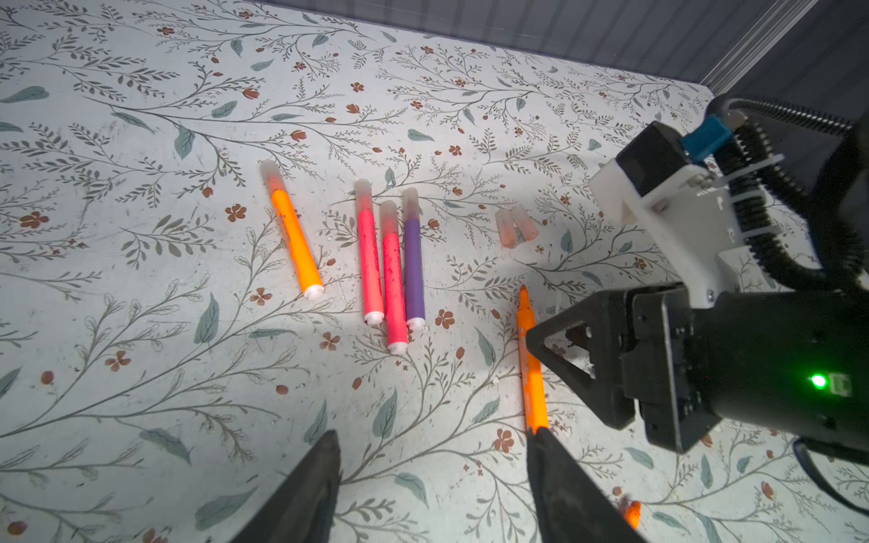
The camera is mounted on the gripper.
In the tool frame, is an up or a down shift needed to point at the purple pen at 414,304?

down

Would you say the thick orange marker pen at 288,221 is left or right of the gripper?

left

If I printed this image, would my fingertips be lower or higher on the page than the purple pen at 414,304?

lower

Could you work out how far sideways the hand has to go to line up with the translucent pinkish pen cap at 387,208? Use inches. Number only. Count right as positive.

-1.6

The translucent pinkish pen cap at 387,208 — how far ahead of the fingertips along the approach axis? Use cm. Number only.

22.1

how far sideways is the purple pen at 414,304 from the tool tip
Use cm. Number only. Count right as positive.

-1.4

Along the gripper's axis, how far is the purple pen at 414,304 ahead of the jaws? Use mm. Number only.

146

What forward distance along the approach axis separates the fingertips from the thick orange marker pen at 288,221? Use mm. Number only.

182

